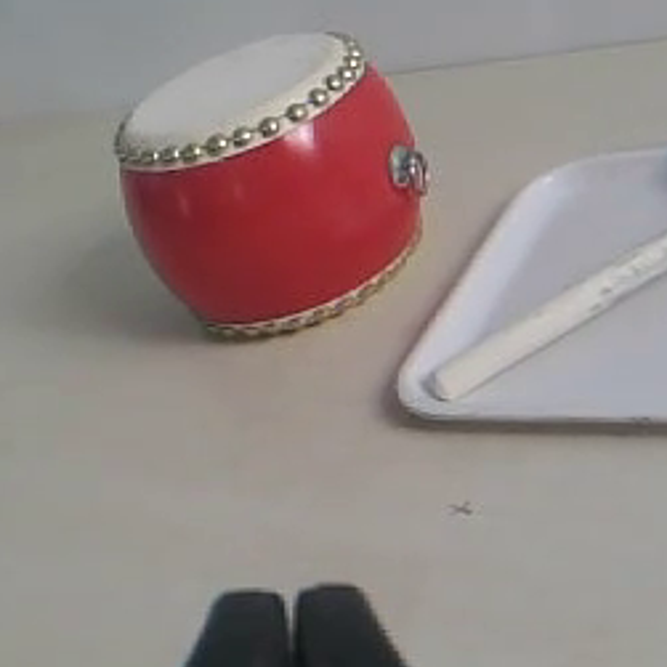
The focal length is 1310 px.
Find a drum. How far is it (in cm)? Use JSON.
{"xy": [275, 163], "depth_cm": 56.5}
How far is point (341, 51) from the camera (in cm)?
59.5
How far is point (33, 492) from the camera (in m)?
0.585
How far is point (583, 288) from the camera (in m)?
0.514
